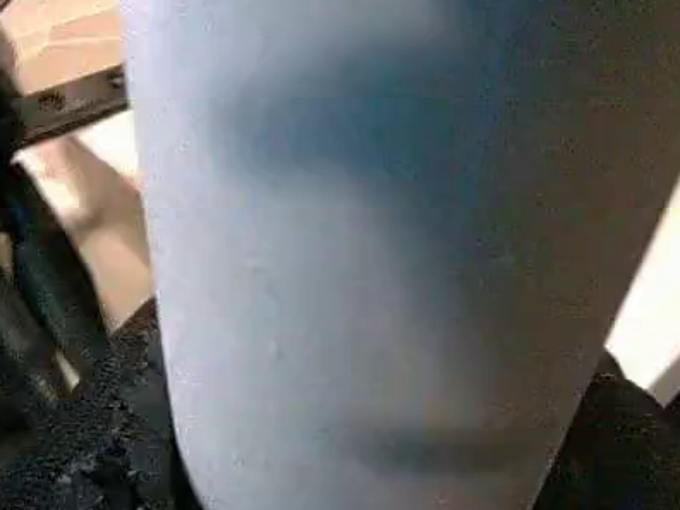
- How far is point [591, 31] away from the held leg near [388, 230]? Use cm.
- 1.7 cm.
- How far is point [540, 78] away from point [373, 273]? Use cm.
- 1.7 cm.
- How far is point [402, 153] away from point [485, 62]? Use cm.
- 0.7 cm.
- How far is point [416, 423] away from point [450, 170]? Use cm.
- 2.3 cm.
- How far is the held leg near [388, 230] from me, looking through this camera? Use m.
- 0.048 m.
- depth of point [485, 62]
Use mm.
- 42 mm.
